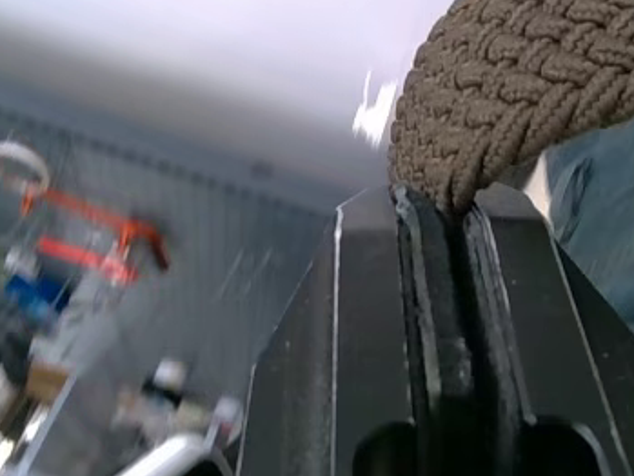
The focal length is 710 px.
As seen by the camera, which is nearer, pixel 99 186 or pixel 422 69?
pixel 422 69

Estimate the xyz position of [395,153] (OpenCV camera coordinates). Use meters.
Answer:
(0.010, -0.011, 0.091)

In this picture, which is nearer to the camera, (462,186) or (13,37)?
(462,186)

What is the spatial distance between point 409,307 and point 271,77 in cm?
87.4

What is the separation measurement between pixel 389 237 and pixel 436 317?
10 mm

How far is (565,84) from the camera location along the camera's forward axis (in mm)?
78

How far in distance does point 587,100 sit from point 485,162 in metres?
0.014

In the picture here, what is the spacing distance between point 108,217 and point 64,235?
0.096 metres

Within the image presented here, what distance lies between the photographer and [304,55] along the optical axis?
87.8 cm

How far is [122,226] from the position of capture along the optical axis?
102.1 cm

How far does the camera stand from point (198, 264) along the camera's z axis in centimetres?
105.1

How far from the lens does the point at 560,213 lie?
447 mm

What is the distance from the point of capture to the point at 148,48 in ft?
3.024

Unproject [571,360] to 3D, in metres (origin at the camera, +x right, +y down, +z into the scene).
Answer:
(0.022, 0.011, 0.061)

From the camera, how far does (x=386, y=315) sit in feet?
0.212

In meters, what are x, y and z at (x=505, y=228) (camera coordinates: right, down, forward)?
(0.020, -0.001, 0.073)

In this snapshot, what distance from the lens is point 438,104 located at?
8.5 centimetres

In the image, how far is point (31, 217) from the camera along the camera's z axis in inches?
41.47

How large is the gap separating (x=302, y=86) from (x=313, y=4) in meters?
0.122

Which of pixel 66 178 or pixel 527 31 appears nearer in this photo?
pixel 527 31

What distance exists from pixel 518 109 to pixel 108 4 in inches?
35.24
